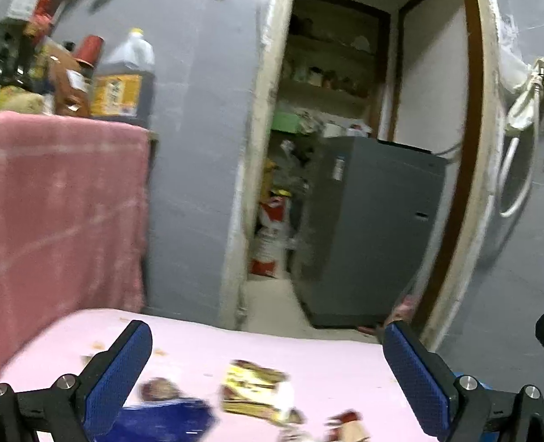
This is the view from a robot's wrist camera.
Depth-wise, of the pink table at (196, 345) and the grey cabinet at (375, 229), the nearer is the pink table.
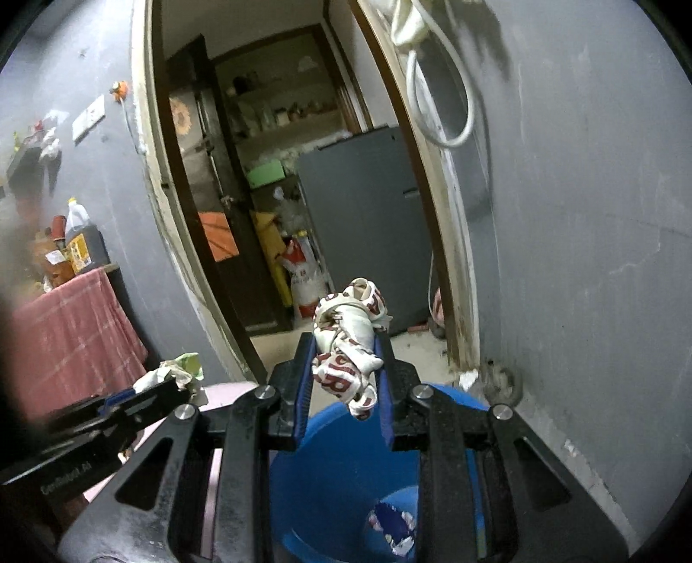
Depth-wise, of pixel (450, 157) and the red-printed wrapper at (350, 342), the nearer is the red-printed wrapper at (350, 342).
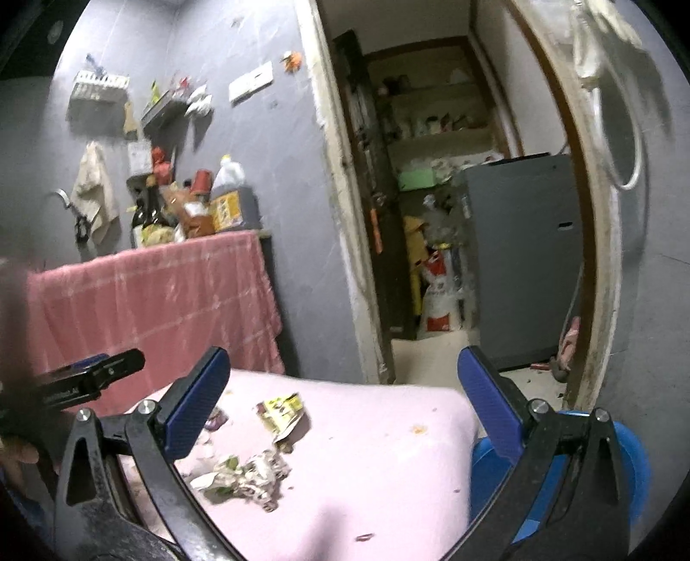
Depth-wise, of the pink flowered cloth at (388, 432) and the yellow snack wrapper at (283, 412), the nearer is the pink flowered cloth.
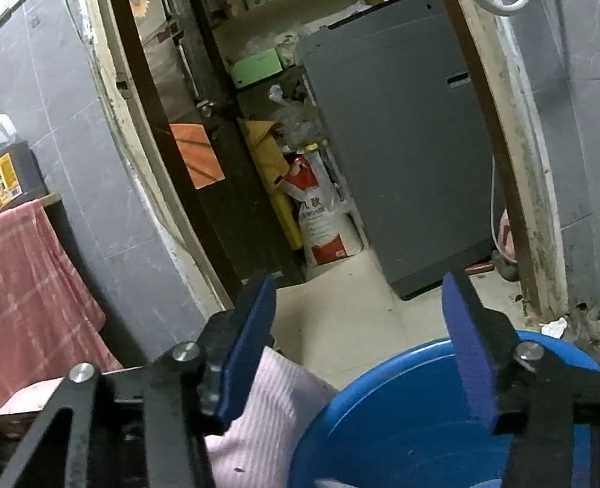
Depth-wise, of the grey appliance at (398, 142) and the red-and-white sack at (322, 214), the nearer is the grey appliance.
